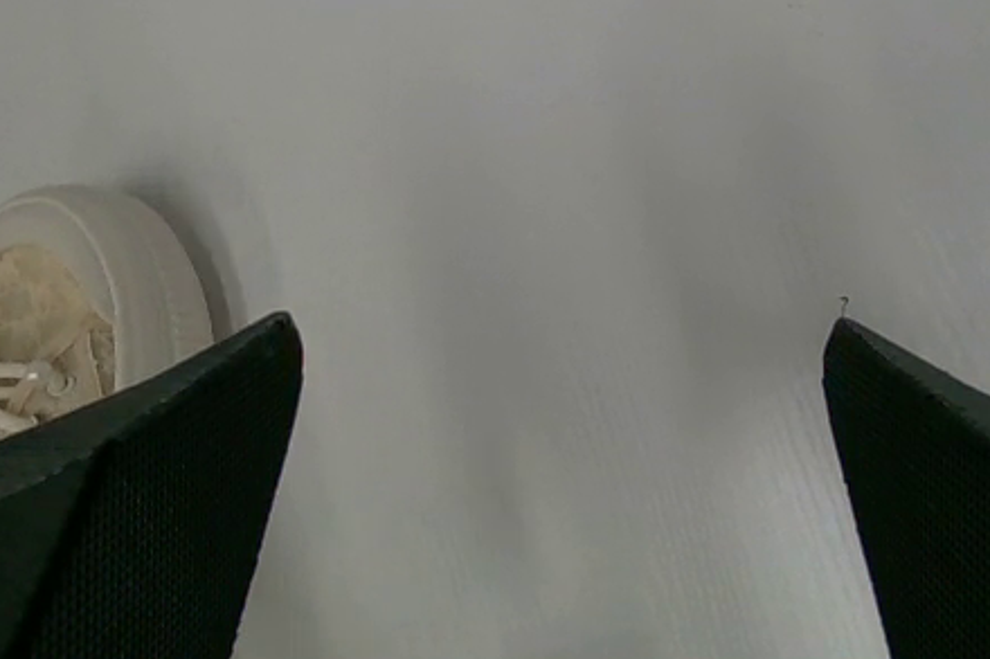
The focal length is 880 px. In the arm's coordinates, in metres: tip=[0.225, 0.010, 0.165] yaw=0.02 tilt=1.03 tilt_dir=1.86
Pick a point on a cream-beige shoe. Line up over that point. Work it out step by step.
Cream-beige shoe: at (79, 304)
Where the gripper would land: (758, 323)
Offset right in the picture ≈ -0.252 m
Offset up in the picture ≈ 0.005 m
Picture right, in the arm's axes = (cos(yaw), sin(yaw)) = (cos(0.02), sin(0.02)) = (1.000, 0.020)
Picture up, in the arm's axes = (-sin(yaw), cos(yaw)) = (-0.020, 1.000)
Move = offset right · picture right + offset up · picture up = -0.252 · (1.000, 0.020) + 0.005 · (-0.020, 1.000) = (-0.252, 0.000) m
New position = tip + move = (0.225, 0.010) + (-0.252, 0.000) = (-0.027, 0.010) m
Distance to move = √((-0.252)² + 0.000²) = 0.252 m
Lined up to begin with (within 0.02 m)? 0.252 ≥ 0.02, so no
